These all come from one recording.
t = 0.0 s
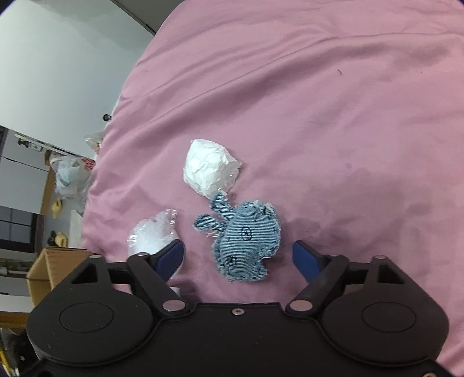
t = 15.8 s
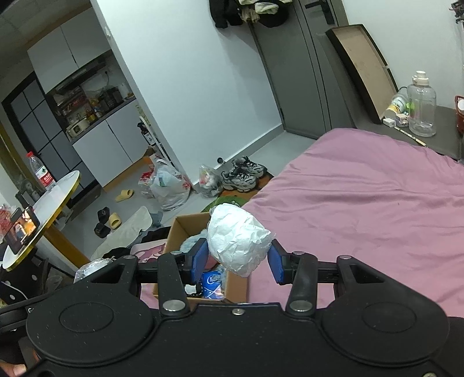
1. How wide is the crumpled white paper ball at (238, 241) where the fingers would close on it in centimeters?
Around 4.1cm
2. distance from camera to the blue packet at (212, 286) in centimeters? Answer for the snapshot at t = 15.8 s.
Around 39.7cm
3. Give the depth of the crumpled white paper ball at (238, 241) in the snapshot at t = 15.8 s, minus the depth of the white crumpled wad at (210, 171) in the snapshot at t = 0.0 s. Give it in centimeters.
-4.2cm
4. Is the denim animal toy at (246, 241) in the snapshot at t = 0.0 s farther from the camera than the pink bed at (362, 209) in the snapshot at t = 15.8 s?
No
